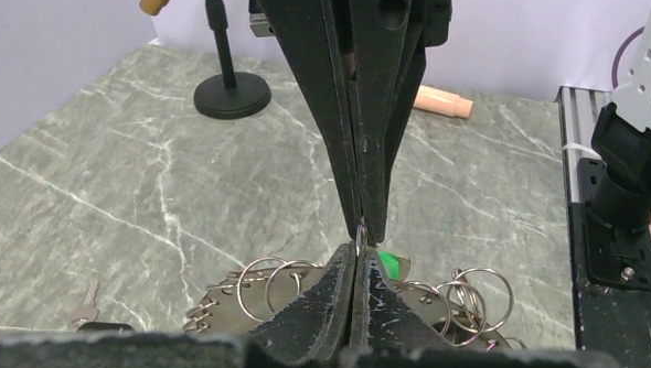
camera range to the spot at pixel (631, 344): 39.3 cm
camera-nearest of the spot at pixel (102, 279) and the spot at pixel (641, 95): The spot at pixel (641, 95)
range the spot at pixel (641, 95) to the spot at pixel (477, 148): 24.7 cm
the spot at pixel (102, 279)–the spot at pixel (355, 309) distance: 46.0 cm
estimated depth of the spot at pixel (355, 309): 9.4 cm
